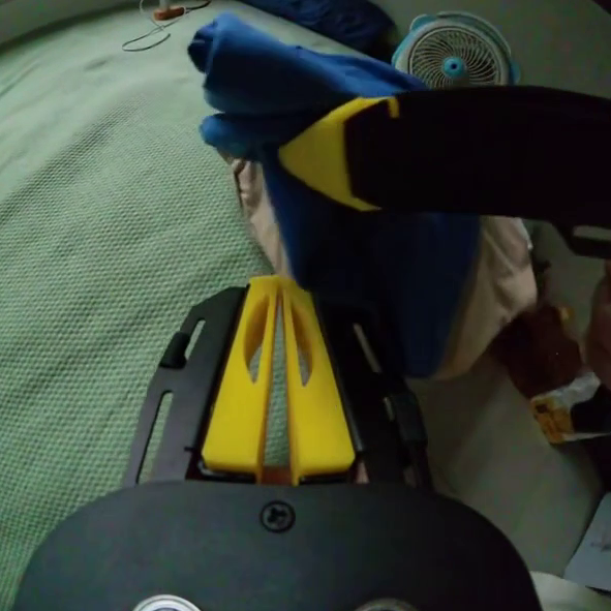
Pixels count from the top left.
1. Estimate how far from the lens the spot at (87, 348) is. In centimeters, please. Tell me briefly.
In camera coordinates, the spot at (87, 348) has a depth of 29.4 centimeters.
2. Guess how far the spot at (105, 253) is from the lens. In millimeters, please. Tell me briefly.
From the viewpoint of this photo, the spot at (105, 253) is 344 millimeters away.
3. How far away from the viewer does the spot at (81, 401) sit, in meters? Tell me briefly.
Relative to the camera, the spot at (81, 401) sits at a depth of 0.269 meters.
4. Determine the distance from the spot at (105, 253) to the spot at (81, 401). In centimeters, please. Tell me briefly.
The 3D distance between the spot at (105, 253) and the spot at (81, 401) comes to 20.4 centimeters.
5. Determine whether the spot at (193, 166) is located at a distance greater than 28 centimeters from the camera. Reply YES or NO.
YES
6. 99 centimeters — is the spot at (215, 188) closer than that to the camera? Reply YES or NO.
YES
